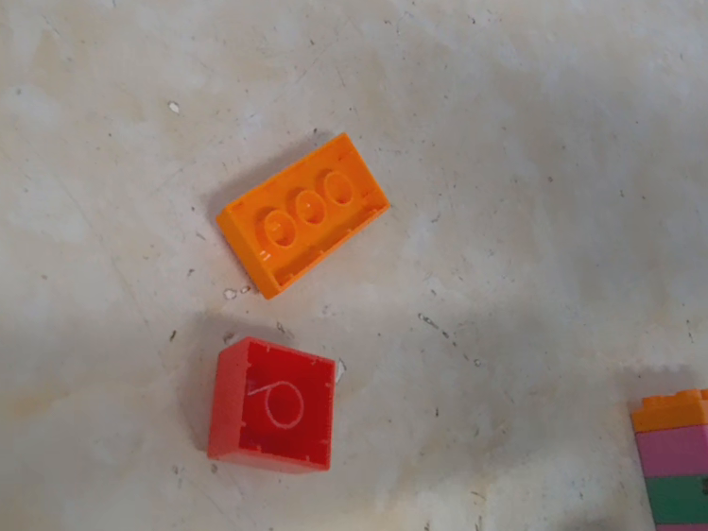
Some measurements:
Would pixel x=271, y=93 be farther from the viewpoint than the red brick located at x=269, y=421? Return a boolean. true
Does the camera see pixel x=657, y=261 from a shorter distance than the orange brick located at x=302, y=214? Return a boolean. false
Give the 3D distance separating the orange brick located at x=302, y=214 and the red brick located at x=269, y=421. 7.2 cm
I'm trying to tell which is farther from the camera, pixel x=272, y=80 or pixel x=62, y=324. pixel x=272, y=80
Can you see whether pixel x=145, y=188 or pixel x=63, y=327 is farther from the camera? pixel x=145, y=188
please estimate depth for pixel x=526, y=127 33.7 cm
